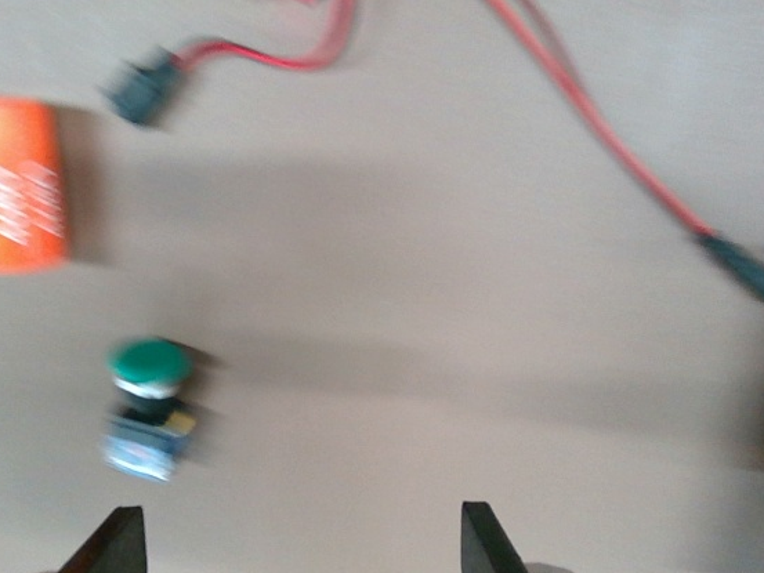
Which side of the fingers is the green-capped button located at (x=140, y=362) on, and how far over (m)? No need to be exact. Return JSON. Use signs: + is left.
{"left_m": 0.10}
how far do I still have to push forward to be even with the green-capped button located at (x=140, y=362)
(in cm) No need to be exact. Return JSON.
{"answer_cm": 13}
